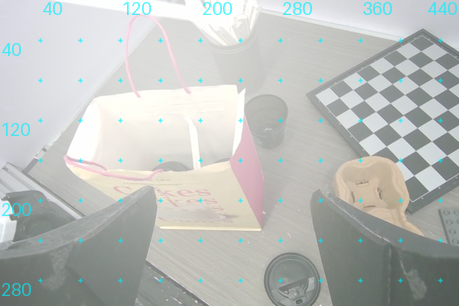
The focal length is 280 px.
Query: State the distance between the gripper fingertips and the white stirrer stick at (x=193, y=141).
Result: About 30.0 centimeters.
